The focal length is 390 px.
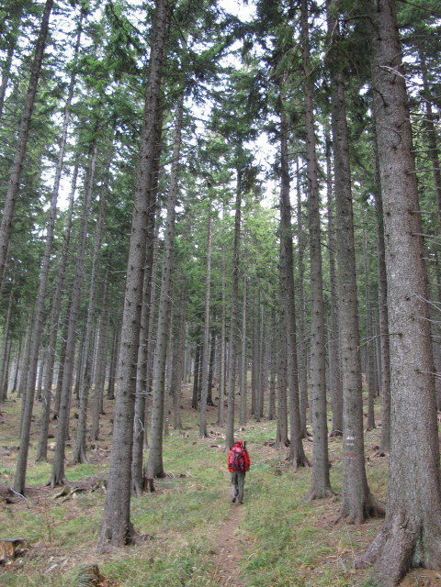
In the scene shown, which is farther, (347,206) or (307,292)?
(307,292)

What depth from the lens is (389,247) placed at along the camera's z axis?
18.9 feet

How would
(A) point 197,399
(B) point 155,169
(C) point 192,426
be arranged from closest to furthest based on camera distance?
(B) point 155,169 < (C) point 192,426 < (A) point 197,399

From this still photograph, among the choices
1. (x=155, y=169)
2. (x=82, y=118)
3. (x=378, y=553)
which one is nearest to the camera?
(x=378, y=553)

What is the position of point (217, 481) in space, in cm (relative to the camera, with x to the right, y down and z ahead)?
(-11, 650, 1350)

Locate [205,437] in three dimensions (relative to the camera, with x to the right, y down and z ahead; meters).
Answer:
(-0.96, 9.18, 24.88)

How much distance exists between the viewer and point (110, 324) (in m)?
33.8

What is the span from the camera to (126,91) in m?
11.5

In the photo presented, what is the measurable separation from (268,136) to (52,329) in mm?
11973

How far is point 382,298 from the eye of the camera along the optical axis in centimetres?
1532

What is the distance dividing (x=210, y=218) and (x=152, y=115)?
648 inches

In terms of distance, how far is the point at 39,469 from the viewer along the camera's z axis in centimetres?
1714

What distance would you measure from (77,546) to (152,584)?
3.28 m

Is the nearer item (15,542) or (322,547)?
(322,547)

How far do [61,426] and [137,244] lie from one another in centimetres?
1065

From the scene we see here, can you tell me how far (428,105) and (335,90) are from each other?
6.97 meters

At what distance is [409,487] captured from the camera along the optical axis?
193 inches

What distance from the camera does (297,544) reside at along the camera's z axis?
6496 mm

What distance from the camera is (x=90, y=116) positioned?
11336mm

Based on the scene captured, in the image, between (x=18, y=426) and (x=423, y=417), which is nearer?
(x=423, y=417)

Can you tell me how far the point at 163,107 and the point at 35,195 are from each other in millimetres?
11534

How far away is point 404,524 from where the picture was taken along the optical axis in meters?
4.80

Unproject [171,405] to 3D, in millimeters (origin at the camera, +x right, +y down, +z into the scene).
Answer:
(-4745, 10865, 37844)
